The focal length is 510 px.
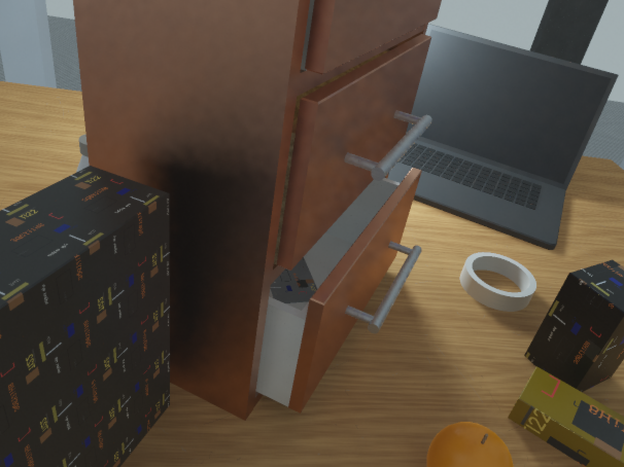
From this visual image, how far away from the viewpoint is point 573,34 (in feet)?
6.540

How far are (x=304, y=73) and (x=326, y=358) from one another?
0.879ft

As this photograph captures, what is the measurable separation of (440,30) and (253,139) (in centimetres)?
79.8

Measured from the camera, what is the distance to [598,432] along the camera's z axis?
0.459m

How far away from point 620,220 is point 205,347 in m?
0.808

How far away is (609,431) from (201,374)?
37.4 centimetres

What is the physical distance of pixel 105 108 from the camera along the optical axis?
35.5cm

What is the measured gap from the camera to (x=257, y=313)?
38.3 cm

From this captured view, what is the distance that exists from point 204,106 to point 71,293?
133mm

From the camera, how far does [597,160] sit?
1145 millimetres

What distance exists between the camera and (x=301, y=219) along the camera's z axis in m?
0.357

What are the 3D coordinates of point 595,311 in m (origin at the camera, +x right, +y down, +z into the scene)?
(0.275, 0.075, 0.489)

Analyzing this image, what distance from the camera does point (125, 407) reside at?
0.377 metres

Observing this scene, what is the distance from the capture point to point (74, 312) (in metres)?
0.285

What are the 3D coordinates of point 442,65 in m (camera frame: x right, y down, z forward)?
(0.253, -0.326, 0.994)

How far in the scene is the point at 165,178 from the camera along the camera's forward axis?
36.1cm

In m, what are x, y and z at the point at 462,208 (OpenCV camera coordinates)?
(0.244, -0.041, 0.824)
